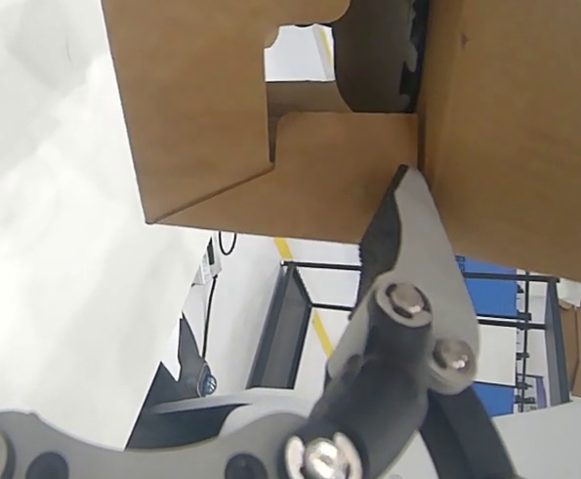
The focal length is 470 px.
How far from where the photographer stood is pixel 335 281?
9.613ft

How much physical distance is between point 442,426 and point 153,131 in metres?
0.09

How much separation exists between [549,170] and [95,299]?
34.5 cm

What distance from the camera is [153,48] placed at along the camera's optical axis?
0.350 ft

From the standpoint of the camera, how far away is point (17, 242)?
0.29 metres

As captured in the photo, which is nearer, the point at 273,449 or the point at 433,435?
the point at 273,449

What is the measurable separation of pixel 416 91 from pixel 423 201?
0.04 metres

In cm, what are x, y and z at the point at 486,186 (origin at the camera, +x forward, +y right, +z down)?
(12.1, 4.4, -1.3)

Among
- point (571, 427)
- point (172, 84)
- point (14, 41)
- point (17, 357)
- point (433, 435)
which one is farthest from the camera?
point (571, 427)

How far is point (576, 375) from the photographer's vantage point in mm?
1863

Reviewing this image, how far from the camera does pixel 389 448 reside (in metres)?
0.07

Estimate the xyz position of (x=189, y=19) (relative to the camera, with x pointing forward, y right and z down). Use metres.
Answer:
(0.102, -0.022, -0.051)

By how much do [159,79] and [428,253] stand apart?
73 millimetres

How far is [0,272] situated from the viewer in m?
0.28

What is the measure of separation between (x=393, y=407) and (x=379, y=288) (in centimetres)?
2.4

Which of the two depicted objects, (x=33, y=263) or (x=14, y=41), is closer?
(x=14, y=41)

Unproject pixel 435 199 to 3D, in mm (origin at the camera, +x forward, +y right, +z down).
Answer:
(129, 35, -10)

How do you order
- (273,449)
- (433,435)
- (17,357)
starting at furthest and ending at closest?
(17,357)
(433,435)
(273,449)

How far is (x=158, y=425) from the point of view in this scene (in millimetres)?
798

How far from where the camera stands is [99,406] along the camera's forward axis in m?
0.39

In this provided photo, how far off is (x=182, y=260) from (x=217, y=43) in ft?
1.40

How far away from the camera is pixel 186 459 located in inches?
2.48
